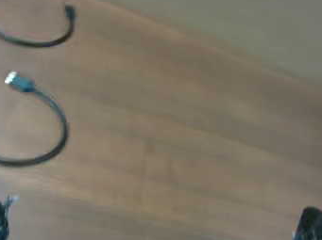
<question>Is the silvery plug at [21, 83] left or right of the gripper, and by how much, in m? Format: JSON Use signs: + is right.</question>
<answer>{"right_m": -0.160}</answer>
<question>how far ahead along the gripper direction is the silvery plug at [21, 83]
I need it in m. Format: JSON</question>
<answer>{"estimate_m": 0.268}</answer>
